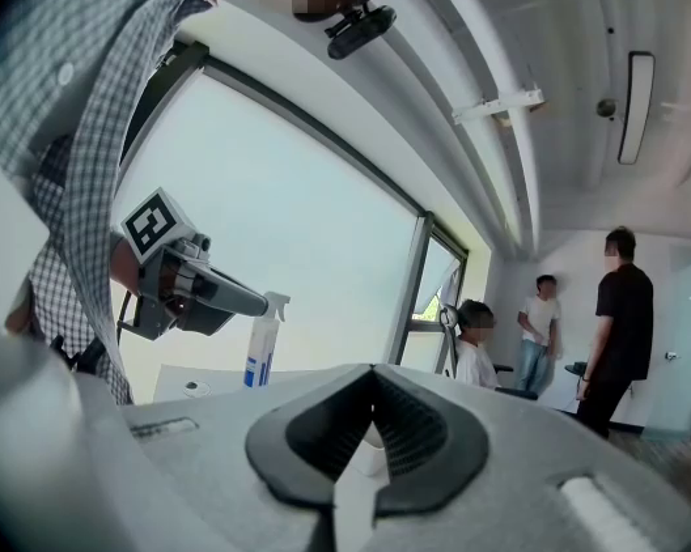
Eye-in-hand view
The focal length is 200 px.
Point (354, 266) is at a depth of one thousand one hundred eighty-three millimetres.
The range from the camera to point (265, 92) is six hundred forty-seven millimetres.
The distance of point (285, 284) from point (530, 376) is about two thousand eight hundred twenty-eight millimetres.
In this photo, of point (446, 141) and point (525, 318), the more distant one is point (525, 318).
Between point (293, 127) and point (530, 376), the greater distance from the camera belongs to point (530, 376).
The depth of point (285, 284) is nine hundred fifty-five millimetres.
